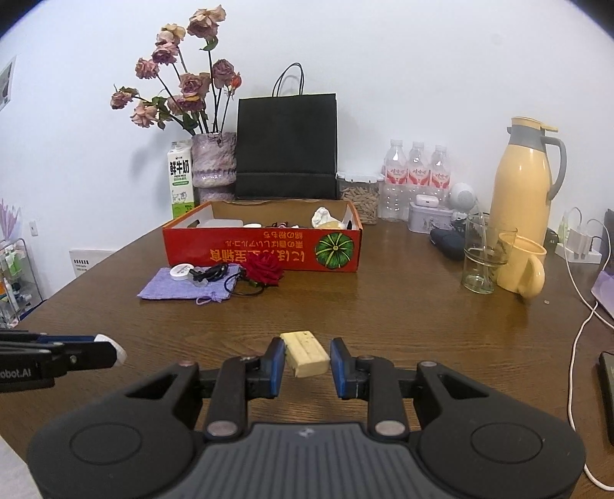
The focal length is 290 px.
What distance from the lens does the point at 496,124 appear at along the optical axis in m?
0.586

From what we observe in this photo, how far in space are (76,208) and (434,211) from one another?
133.1 cm

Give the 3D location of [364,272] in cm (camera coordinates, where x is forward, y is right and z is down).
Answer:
(43.7, 8.7, -0.7)

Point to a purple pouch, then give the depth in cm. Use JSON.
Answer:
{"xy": [169, 288], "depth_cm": 37.6}

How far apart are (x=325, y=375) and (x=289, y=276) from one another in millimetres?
202

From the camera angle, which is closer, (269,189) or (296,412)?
(296,412)

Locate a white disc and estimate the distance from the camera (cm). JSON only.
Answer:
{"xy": [181, 271], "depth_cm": 41.0}

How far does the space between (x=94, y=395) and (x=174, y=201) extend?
64.8cm

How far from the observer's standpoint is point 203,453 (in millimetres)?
47

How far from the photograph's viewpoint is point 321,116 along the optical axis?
0.575 m

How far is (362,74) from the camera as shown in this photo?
1.968 feet

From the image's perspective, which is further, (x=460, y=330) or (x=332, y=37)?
(x=332, y=37)

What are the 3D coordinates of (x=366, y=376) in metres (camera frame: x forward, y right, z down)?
(0.093, 0.020, 0.034)

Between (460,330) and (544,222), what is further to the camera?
(544,222)

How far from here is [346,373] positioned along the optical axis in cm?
9.5

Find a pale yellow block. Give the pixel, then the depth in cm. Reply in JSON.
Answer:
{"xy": [305, 353], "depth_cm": 13.0}

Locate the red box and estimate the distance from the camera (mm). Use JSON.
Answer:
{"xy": [264, 247], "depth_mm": 423}

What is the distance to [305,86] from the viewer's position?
25.09 inches

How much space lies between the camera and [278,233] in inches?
16.19

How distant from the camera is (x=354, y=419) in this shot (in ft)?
0.658

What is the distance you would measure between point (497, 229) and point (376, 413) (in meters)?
0.396

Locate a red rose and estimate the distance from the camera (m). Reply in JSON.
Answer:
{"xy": [264, 269], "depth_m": 0.379}
